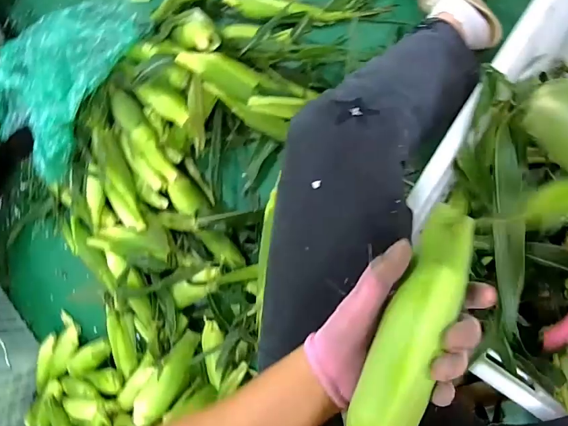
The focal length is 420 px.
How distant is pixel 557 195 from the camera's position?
298 millimetres

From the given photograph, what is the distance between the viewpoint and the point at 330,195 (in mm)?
374

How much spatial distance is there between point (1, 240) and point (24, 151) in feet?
0.955

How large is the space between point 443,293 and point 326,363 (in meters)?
0.107

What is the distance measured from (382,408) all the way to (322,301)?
0.429 ft

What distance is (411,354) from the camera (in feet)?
0.832

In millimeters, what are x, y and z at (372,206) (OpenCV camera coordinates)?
(79, -6, 367)

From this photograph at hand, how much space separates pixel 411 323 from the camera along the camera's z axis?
262 millimetres

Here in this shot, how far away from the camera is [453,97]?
552 millimetres

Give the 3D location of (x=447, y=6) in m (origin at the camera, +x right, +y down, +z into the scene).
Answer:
(0.261, -0.365, 0.609)

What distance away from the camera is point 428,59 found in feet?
1.696

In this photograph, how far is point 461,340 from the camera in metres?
0.252

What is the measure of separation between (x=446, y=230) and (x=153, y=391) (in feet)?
2.187

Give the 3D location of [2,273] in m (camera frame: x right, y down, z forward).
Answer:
(-0.910, 0.155, 1.092)

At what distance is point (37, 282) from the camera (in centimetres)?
102.5

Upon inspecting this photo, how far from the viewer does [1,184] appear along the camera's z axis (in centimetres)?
112.3
